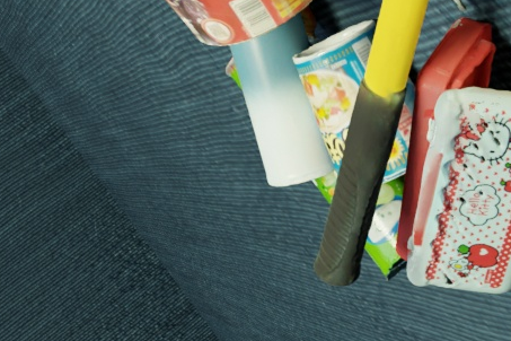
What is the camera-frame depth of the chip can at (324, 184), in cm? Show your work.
Edges: (230, 61), (391, 272)
Actual span across the line of sight ≈ 23.5 cm
Span in pixels = √((391 − 230)² + (272 − 61)²) = 265 px
Focal length ≈ 1040 px
Depth = focal length × actual span / span in pixels = 1040 × 23.5 / 265 = 92.2 cm
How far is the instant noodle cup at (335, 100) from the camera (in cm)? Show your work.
Edges: (337, 32), (392, 179)
Actual span across the line of sight ≈ 12.2 cm
Span in pixels = √((392 − 337)² + (179 − 32)²) = 157 px
Depth = focal length × actual span / span in pixels = 1040 × 12.2 / 157 = 80.8 cm
